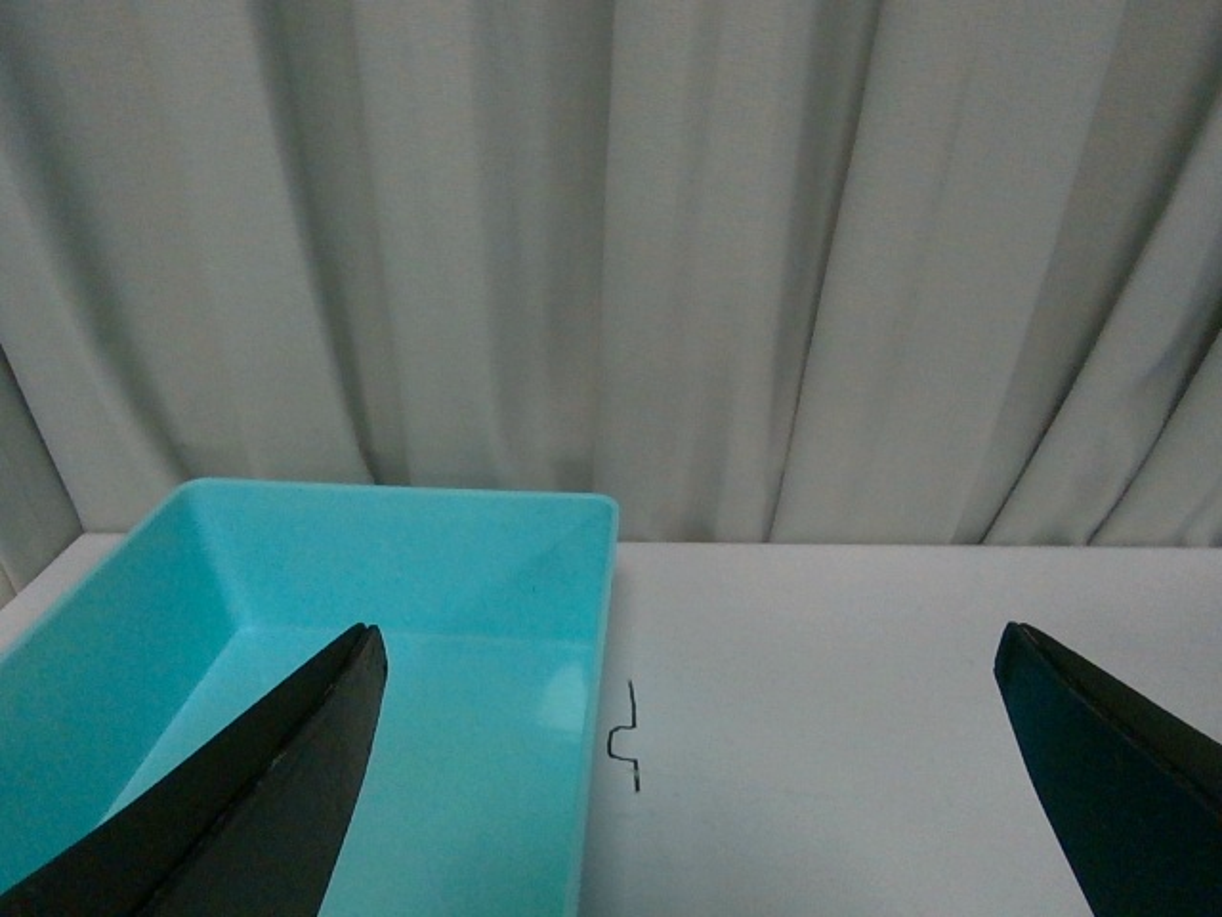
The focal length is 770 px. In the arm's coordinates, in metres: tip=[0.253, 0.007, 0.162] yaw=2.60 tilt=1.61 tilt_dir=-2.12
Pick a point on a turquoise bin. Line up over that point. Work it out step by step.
Turquoise bin: pixel (212, 652)
Going straight down, the gripper lands: below the image
Offset right in the image ≈ -0.234 m
Offset up in the image ≈ 0.263 m
Image right, in the arm's axes = (cos(yaw), sin(yaw)) = (cos(2.60), sin(2.60)) = (-0.857, 0.516)
Image up, in the arm's axes = (-sin(yaw), cos(yaw)) = (-0.516, -0.857)
Move = offset right × image right + offset up × image up = -0.234 × (-0.857, 0.516) + 0.263 × (-0.516, -0.857) = (0.065, -0.346) m
New position = tip + move = (0.253, 0.007) + (0.065, -0.346) = (0.318, -0.339) m
Distance to move = √(0.065² + (-0.346)²) = 0.352 m
Lined up before the move (within 0.02 m)? 0.352 ≥ 0.02, so no
